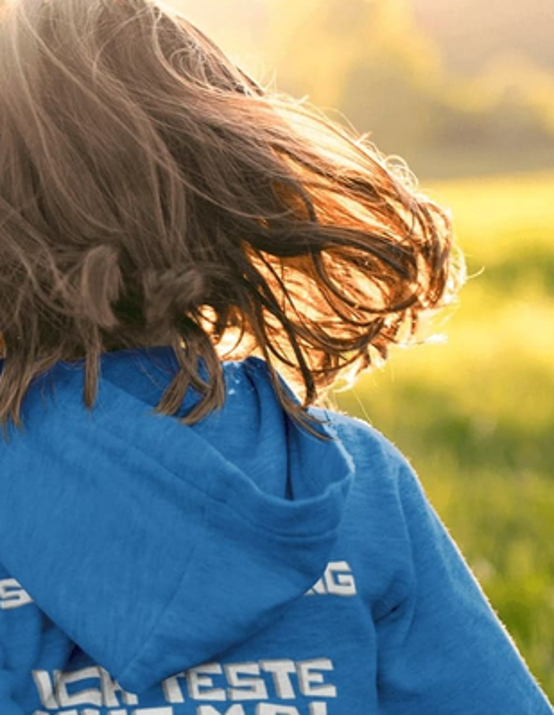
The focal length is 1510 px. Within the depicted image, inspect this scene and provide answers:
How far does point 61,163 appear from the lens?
4.45ft

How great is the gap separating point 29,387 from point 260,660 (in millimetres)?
306

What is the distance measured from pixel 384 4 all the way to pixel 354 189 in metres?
69.1

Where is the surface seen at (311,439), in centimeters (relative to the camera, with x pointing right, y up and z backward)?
(3, -7, -131)

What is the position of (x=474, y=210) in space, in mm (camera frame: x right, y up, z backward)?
(3256, 2408, -26144)

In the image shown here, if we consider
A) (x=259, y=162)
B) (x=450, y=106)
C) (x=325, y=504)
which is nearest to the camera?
(x=325, y=504)

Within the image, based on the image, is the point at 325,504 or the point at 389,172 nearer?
the point at 325,504

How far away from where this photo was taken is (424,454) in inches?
241

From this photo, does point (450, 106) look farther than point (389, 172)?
Yes

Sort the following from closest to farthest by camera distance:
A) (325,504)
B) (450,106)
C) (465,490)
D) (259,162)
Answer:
(325,504), (259,162), (465,490), (450,106)

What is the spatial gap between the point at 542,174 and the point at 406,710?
151ft

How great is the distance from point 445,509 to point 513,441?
173 cm

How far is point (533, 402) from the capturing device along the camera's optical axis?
7.47 metres

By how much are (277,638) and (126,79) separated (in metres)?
0.53

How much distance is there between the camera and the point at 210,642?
1156 millimetres

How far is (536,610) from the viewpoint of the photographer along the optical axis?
4.10 metres

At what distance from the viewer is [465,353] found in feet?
30.8

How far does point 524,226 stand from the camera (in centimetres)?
1973

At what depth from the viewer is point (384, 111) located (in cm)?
7653

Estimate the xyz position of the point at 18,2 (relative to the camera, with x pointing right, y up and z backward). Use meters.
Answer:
(-0.24, 0.33, -1.43)

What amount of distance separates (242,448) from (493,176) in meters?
46.6

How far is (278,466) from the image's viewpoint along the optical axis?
4.19 ft
